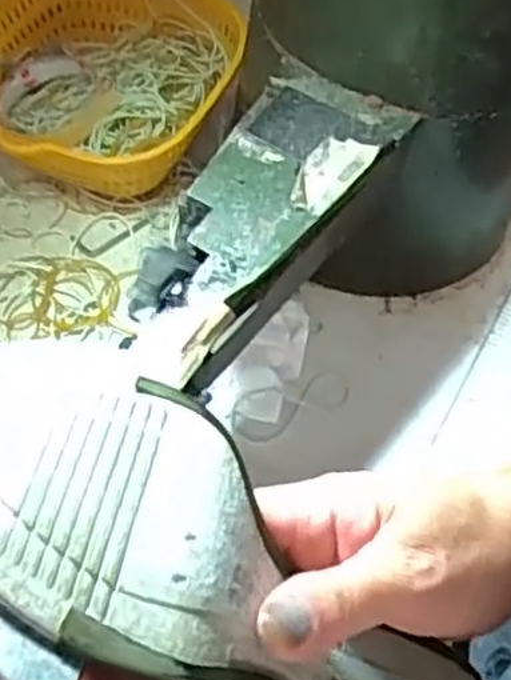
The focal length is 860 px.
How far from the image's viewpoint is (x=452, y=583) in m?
0.280

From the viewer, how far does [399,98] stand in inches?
18.88

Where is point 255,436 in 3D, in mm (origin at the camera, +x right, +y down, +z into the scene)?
(0, 65, 582)

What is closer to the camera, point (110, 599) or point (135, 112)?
point (110, 599)

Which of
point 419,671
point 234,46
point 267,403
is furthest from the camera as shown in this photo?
point 234,46

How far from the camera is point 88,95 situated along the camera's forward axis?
0.647 meters

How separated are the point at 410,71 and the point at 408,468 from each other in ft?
0.843

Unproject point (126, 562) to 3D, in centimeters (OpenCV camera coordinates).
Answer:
(-3.6, 6.2, 24.3)

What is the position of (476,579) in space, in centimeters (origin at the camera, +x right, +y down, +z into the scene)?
(7.2, 7.8, 28.6)

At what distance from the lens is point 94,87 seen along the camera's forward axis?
0.644 meters

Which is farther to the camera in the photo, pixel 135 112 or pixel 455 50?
pixel 135 112

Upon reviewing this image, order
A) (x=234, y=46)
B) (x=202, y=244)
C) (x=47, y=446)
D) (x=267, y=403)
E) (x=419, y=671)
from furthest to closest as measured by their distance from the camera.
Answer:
1. (x=234, y=46)
2. (x=267, y=403)
3. (x=202, y=244)
4. (x=419, y=671)
5. (x=47, y=446)

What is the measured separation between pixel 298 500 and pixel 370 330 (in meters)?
0.349

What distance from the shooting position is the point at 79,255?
64.7 centimetres

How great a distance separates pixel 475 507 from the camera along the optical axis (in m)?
0.296

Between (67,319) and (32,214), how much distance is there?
10.5 cm

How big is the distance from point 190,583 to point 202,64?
52.5 cm

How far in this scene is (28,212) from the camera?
0.663 metres

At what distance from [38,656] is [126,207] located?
0.474 m

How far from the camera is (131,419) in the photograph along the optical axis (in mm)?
269

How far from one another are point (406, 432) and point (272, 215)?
8.43 inches

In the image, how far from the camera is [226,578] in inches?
9.90

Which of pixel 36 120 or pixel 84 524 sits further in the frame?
pixel 36 120
